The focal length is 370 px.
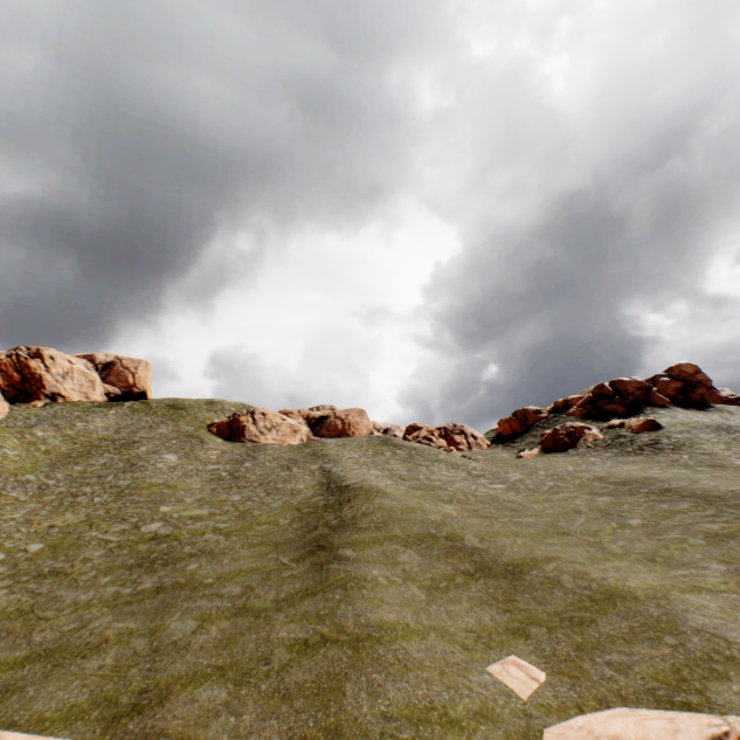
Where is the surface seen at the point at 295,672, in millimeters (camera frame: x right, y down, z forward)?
(-1917, 7783, 9592)

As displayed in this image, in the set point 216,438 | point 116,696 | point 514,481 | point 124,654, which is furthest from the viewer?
point 216,438

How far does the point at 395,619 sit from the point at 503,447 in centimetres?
4633

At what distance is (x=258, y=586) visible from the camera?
14.9 m

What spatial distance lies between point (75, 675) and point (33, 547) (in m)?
14.3

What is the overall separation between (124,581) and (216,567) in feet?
13.4

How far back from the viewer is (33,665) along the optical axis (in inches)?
459

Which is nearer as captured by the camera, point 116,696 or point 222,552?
point 116,696

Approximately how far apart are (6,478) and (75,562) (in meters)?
17.2

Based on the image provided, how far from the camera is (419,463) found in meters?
37.4

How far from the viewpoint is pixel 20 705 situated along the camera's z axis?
9987mm

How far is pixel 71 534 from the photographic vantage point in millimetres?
22539

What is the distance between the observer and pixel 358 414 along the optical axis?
58482mm

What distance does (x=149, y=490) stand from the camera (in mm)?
30242

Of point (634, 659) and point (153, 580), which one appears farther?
point (153, 580)

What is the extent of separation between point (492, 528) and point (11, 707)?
18106 millimetres

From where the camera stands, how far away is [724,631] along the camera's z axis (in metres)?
9.77

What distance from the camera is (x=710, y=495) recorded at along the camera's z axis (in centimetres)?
2061

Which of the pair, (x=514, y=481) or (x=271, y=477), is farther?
(x=271, y=477)

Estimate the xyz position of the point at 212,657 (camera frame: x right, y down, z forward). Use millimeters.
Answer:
(-4557, 8335, 10815)

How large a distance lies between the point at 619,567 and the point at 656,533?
201 inches

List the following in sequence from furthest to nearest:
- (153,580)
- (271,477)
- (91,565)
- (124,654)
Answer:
(271,477)
(91,565)
(153,580)
(124,654)

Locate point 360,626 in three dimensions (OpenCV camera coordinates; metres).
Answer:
(-0.28, 7.55, 10.99)
